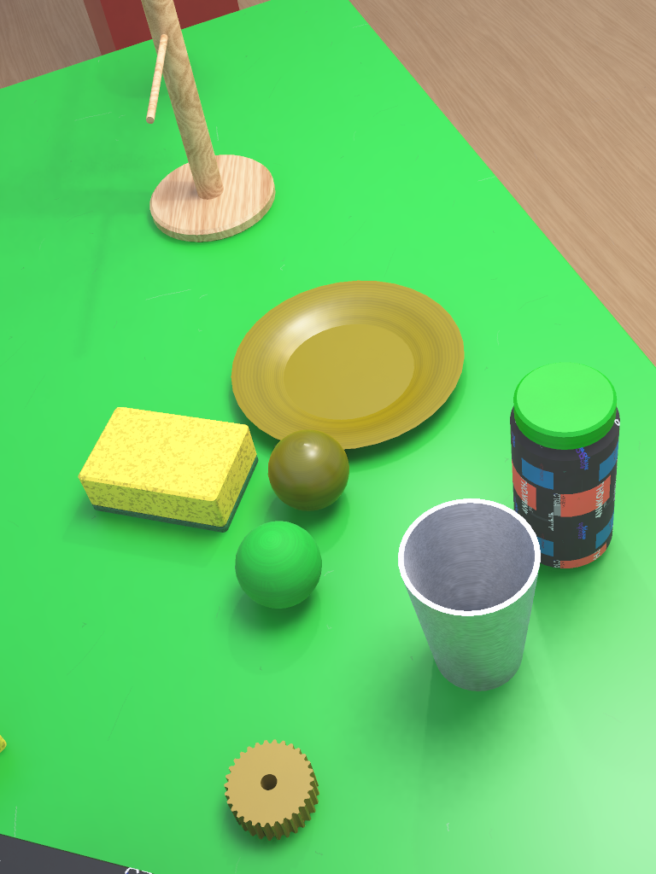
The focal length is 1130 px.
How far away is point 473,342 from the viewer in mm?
882

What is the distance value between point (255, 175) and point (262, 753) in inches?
22.67

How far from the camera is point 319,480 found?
759 mm

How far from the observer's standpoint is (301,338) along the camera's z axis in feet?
2.973

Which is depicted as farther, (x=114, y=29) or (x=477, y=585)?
(x=114, y=29)

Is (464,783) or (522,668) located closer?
(464,783)

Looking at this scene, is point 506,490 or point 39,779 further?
point 506,490

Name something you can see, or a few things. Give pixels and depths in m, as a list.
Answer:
- cup (472, 576): 0.693 m
- gear (272, 789): 0.645 m

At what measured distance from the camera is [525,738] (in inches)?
26.13

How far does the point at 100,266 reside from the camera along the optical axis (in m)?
1.014

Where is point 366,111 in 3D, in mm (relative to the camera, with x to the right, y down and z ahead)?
(37, -321, 1111)

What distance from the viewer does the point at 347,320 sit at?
0.912 m

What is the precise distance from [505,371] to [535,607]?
0.686 ft

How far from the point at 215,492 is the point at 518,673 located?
0.769 feet

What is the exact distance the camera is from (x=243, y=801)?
64.3cm

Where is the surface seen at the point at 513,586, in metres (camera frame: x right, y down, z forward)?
(0.112, 0.090, 0.678)

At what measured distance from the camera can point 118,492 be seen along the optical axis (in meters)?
0.797

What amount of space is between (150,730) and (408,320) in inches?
14.86
